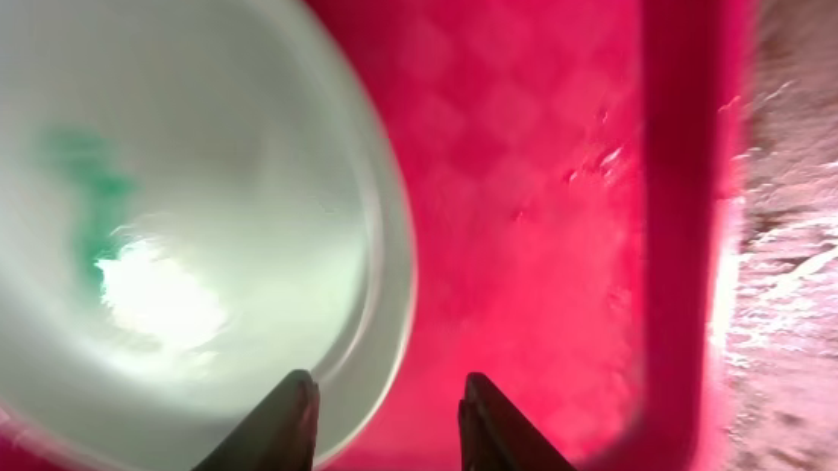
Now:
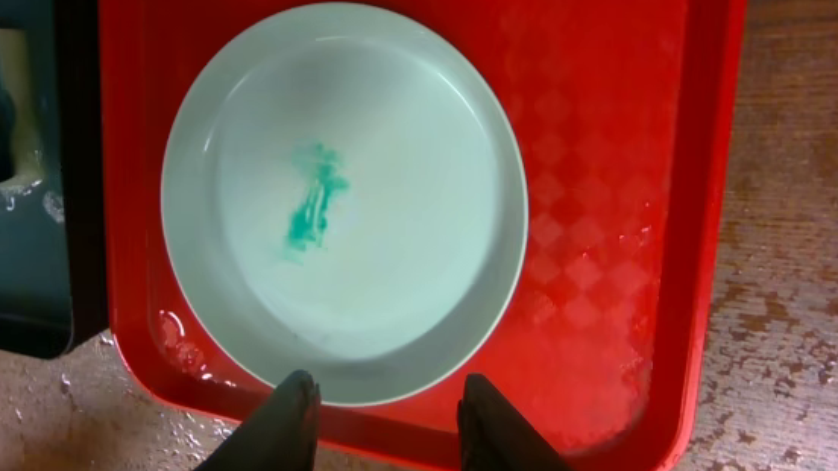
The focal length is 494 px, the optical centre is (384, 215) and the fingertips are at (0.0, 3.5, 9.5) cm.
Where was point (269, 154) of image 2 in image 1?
[6, 160]
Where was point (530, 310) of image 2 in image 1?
[449, 314]
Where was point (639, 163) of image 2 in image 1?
[581, 44]
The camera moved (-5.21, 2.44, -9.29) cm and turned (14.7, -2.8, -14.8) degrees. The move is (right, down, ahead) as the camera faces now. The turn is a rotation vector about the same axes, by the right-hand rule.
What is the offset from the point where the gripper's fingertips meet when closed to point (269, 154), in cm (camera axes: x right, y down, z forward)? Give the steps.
In image 1: (6, 160)
Lens distortion: small
With the camera's turn undone = (6, 160) rotated by (-14.7, 2.8, 14.8) degrees = (59, 198)
Shift in x = 59 - 269 = -210 px
Pixels from centre = 59 - 384 = -325 px
Depth = (focal length * move right - pixels from centre * move ahead) / shift = (494 * (-5.21) - (-325) * (-9.29)) / (-210) = (-2573.74 - 3019.25) / (-210) = -5592.99 / (-210) = 26.6 cm
Right of the camera = (x - centre x) * depth / focal length = (269 - 384) * 26.6 / 494 = -6.2 cm
Down from the camera = (y - centre y) * depth / focal length = (154 - 215) * 26.6 / 494 = -3.3 cm
From the fingertips = (right, down, depth) - fingertips = (-6.2, -3.3, 26.6) - (0.0, 3.5, 9.5) = (-6.2, -6.8, 17.1) cm
If I closed now, would that point be between the fingertips? no
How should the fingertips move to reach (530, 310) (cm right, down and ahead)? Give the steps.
In image 1: (449, 314)
Lens distortion: small
With the camera's turn undone = (449, 314) rotated by (-14.7, 2.8, 14.8) degrees = (433, 475)
Shift in y = 475 - 310 = 165 px
Pixels from centre = 475 - 215 = 260 px
Depth = (focal length * move down - pixels from centre * move ahead) / shift = (494 * 2.44 - 260 * (-9.29)) / 165 = (1205.36 - (-2415.4)) / 165 = 3620.76 / 165 = 21.9 cm
Right of the camera = (x - centre x) * depth / focal length = (530 - 384) * 21.9 / 494 = 6.5 cm
Down from the camera = (y - centre y) * depth / focal length = (310 - 215) * 21.9 / 494 = 4.2 cm
From the fingertips = (right, down, depth) - fingertips = (6.5, 4.2, 21.9) - (0.0, 3.5, 9.5) = (6.5, 0.7, 12.4) cm
If I closed now, would that point be between the fingertips? no
